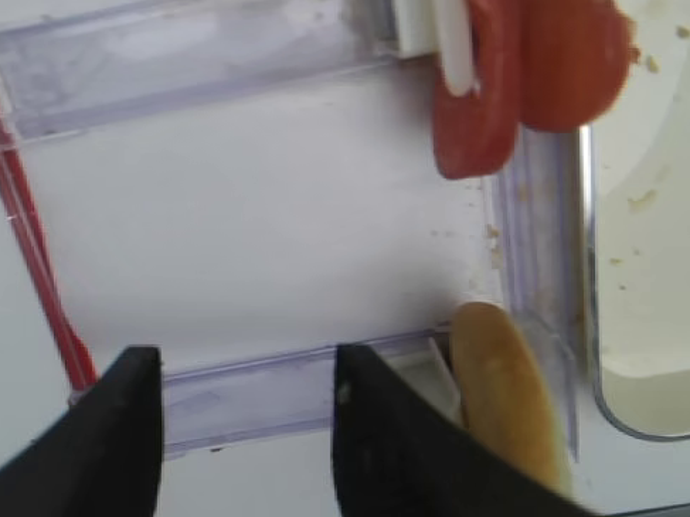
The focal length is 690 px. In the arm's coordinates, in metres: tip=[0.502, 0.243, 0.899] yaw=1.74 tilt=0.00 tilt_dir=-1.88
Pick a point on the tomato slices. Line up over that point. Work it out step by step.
Tomato slices: at (526, 44)
Spot straight below the gripper: (245, 182)
Offset right in the picture ≈ 0.071 m
Offset up in the picture ≈ 0.051 m
Picture right, in the arm's axes = (cos(yaw), sin(yaw)) = (cos(1.74), sin(1.74)) = (-0.168, 0.986)
Picture up, in the arm's axes = (-sin(yaw), cos(yaw)) = (-0.986, -0.168)
Move = offset right · picture right + offset up · picture up = 0.071 · (-0.168, 0.986) + 0.051 · (-0.986, -0.168) = (-0.062, 0.061) m
New position = tip + move = (0.502, 0.243) + (-0.062, 0.061) = (0.440, 0.304) m
Length of the move = √((-0.062)² + 0.061²) = 0.087 m
Lined up before the move (within 0.02 m)? 0.087 ≥ 0.02, so no
